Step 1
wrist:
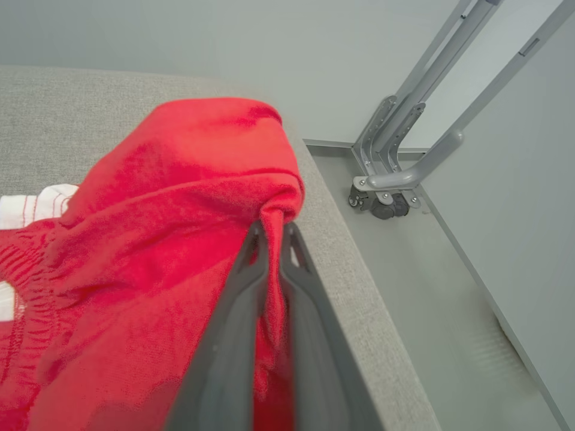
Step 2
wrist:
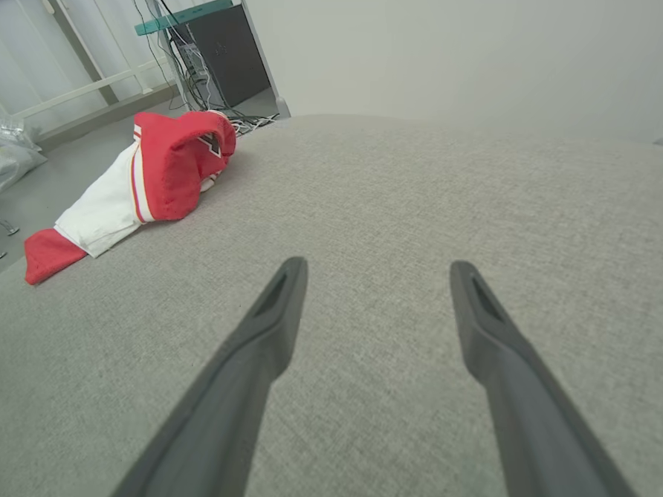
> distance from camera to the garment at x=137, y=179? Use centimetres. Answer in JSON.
{"estimate_cm": 33.3}
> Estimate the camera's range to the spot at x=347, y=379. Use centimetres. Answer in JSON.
{"estimate_cm": 15.5}
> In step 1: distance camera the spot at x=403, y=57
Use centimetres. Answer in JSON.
{"estimate_cm": 66.2}
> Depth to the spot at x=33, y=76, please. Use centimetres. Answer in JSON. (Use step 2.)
{"estimate_cm": 237.0}
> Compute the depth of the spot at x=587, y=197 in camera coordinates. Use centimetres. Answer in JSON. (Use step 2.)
{"estimate_cm": 20.1}
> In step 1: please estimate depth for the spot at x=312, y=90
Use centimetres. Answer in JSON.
{"estimate_cm": 66.1}
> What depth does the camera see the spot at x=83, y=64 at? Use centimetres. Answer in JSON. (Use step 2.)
{"estimate_cm": 247.8}
